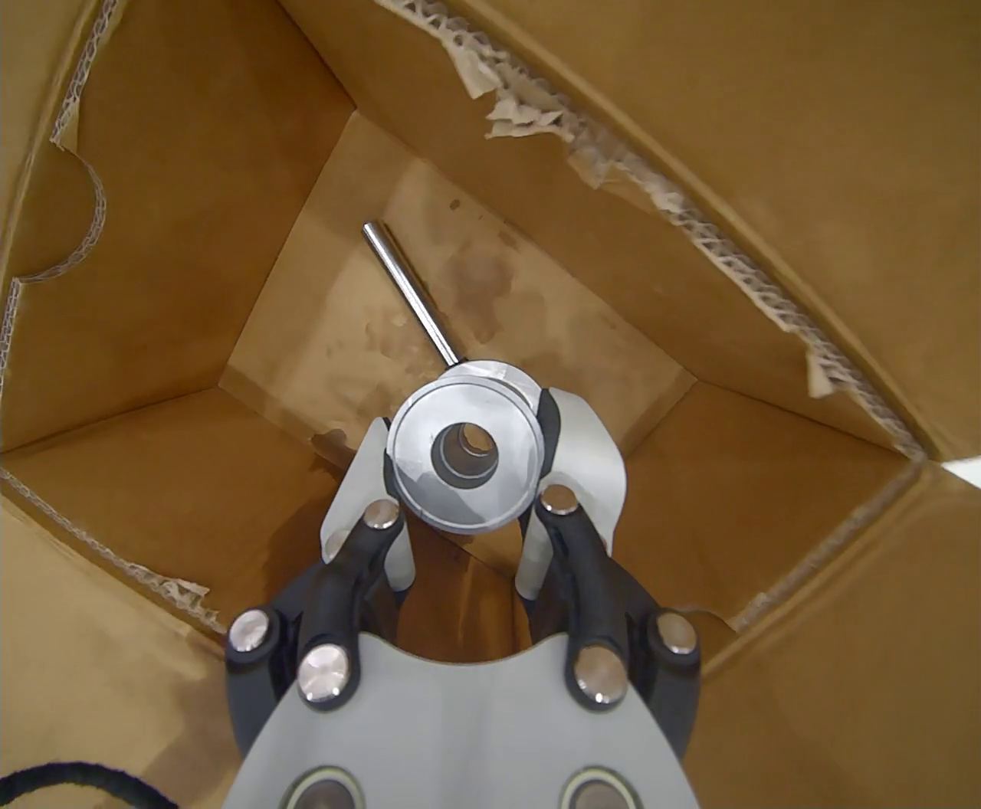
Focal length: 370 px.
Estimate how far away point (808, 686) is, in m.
0.123
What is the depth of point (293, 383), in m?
0.280
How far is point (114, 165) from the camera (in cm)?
12.4
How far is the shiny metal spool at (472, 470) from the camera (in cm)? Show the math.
Actual size: about 4.7 cm
Edges: (439, 378), (494, 529)
Apparent size = sqrt((494 - 439)^2 + (529 - 378)^2) = 161 px
Distance = focal length * actual size / apparent size = 370 * 4.7 / 161 = 10.8 cm
